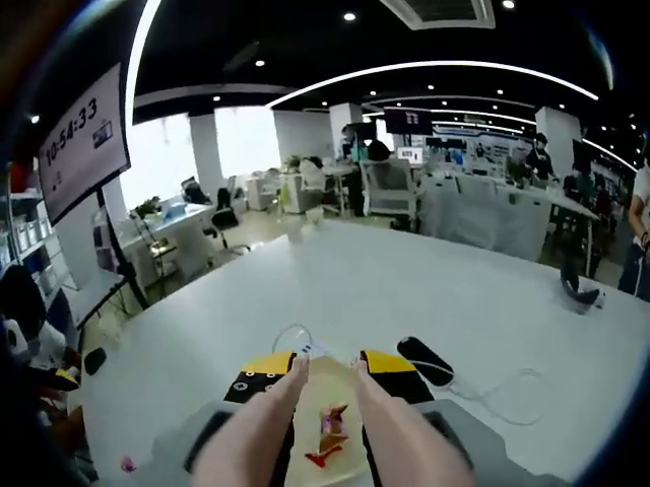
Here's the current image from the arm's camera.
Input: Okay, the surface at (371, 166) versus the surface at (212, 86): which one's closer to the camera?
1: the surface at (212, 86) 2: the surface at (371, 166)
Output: 2
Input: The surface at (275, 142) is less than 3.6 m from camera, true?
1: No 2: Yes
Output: 1
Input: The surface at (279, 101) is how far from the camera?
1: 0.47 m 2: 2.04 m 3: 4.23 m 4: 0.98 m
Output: 3
